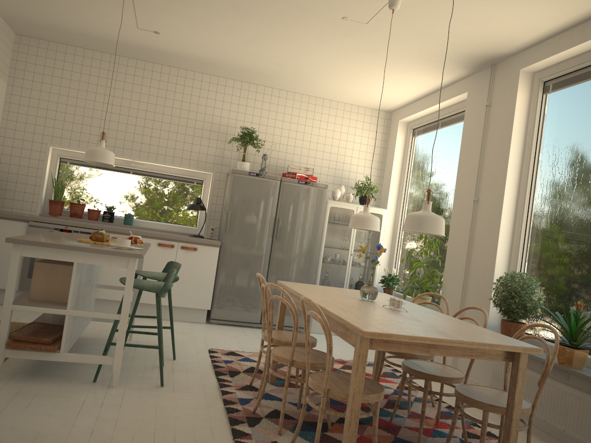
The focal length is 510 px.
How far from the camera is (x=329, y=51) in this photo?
16.0 feet

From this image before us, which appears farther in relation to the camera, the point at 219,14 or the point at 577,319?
the point at 219,14

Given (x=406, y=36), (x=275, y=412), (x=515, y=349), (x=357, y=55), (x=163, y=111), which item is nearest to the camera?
(x=515, y=349)

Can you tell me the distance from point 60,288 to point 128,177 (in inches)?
120

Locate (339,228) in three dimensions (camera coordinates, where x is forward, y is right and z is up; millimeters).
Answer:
(6113, 520, -131)

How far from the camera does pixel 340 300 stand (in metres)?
3.18

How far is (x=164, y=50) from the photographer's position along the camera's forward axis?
5537mm

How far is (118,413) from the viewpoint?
9.34 ft

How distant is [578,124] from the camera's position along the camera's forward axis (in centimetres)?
379

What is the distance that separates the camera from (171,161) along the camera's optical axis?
609 cm

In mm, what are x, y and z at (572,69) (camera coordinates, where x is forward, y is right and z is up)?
(3902, 2110, 1131)

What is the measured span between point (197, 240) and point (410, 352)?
142 inches

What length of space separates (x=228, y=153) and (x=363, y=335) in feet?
14.5

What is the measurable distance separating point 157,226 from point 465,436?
4278mm

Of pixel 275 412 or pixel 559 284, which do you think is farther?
pixel 559 284

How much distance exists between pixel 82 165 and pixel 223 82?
6.38 feet

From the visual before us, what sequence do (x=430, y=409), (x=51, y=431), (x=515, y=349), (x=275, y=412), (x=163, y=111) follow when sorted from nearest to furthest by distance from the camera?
(x=515, y=349) < (x=51, y=431) < (x=275, y=412) < (x=430, y=409) < (x=163, y=111)

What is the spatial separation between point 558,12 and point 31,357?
414 centimetres

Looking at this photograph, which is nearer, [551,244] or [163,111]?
[551,244]

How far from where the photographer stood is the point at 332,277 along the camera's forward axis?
6.09 m

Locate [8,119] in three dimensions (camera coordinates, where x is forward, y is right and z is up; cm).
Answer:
(567, -318, 109)

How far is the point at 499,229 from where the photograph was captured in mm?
4227

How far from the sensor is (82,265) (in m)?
3.43
